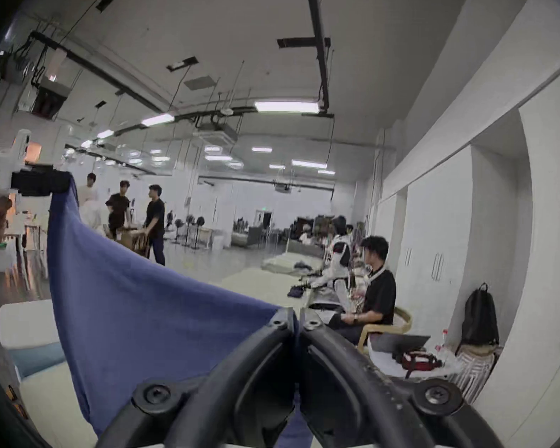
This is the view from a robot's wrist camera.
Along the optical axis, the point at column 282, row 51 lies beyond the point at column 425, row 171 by 4.7 feet.
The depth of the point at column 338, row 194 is 25.4 feet.
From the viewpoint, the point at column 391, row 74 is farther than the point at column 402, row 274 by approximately 2.8 feet.
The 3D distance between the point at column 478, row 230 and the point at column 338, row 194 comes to 22.3 feet.
